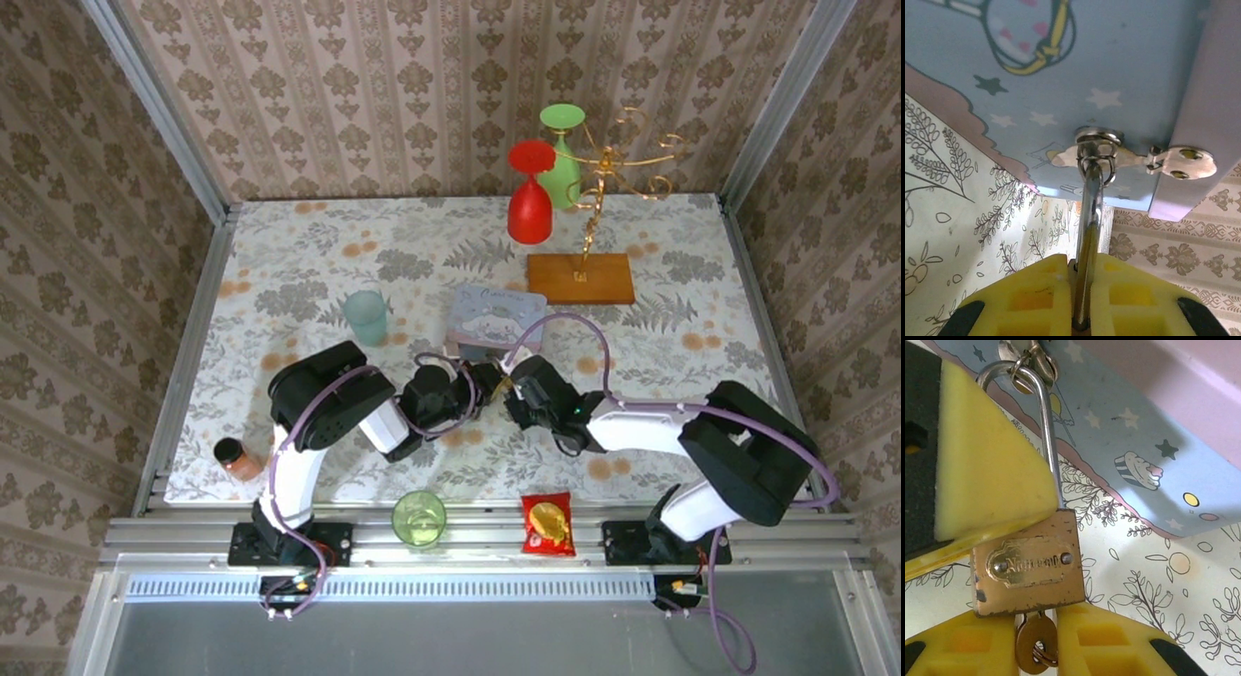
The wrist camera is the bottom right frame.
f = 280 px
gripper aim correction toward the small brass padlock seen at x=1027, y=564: 0.3 centimeters left / 2.8 centimeters up.
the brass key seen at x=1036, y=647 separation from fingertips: 2.0 centimeters.
